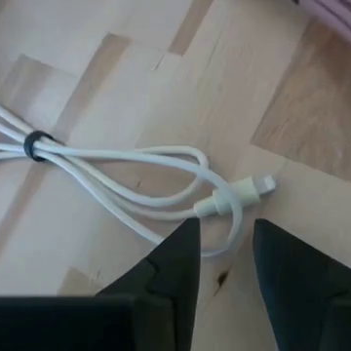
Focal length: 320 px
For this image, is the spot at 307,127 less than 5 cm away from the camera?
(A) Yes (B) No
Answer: B
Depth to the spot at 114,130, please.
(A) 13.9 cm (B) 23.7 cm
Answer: A
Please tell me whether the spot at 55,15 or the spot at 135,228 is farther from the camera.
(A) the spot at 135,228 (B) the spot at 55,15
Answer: B
